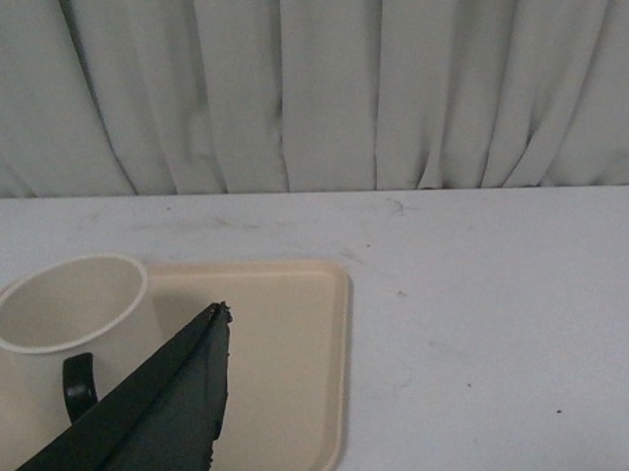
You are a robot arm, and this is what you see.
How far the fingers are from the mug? About 395 mm from the mug.
